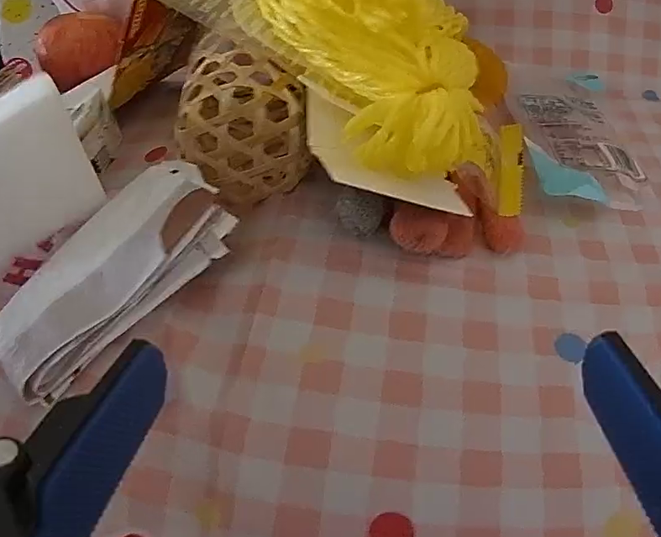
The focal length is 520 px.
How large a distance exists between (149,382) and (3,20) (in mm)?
673

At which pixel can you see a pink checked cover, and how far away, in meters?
(458, 350), 0.203 meters

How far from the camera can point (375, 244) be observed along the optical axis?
0.778ft

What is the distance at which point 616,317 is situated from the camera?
0.684 feet

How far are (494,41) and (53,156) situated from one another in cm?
31.8

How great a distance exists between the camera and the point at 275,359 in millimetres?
200

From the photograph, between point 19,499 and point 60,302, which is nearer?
point 19,499

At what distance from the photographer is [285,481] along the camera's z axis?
0.565 ft

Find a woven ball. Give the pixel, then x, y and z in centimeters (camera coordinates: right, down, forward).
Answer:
[243, 132], at (-4.0, -6.1, 22.8)

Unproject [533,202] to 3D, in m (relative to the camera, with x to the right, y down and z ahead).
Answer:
(0.109, -0.034, 0.261)

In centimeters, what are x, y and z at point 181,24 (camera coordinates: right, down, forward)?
(-9.8, -15.2, 29.5)

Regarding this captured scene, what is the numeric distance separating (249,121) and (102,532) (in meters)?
0.19

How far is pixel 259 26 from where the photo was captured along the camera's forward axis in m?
0.21

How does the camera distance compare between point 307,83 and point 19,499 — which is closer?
point 19,499

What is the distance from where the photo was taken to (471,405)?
0.19 metres

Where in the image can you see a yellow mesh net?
(357, 23)

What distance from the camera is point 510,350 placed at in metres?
0.20

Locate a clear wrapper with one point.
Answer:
(584, 149)

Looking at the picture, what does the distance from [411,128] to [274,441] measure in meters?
0.13

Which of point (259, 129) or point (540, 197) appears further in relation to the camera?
point (540, 197)

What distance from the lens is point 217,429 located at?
7.27 inches
